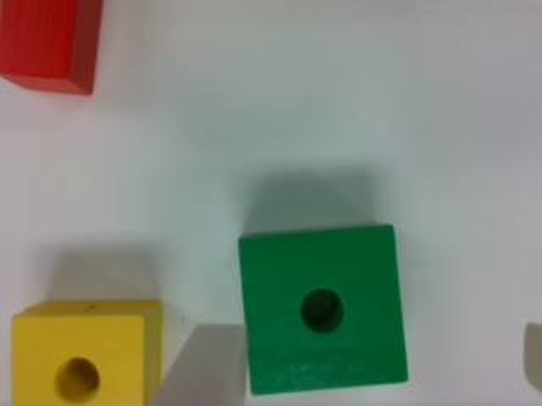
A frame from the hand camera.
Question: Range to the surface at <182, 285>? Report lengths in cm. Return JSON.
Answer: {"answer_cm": 21}

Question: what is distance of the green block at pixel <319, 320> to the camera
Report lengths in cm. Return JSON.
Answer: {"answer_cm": 20}

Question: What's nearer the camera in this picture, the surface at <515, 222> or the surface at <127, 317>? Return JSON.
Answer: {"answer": "surface at <127, 317>"}

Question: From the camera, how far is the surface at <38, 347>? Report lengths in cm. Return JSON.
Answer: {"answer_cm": 19}

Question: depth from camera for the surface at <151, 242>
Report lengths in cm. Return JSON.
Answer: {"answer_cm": 21}

